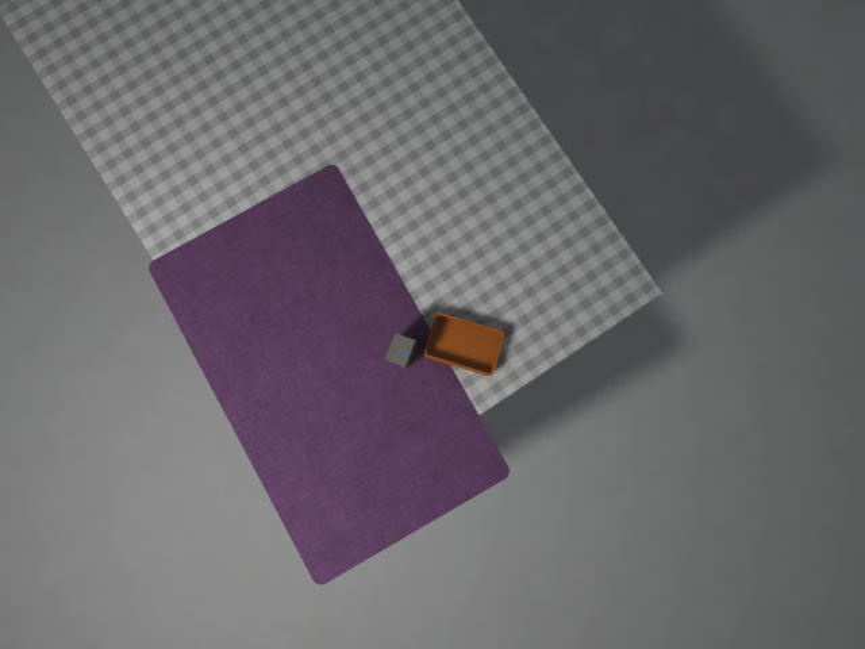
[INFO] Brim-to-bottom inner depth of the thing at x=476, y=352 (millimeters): 21
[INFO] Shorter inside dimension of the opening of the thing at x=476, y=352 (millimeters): 69
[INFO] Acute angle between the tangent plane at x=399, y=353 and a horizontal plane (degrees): 0
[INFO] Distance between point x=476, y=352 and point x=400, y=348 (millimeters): 148
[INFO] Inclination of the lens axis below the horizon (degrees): 84
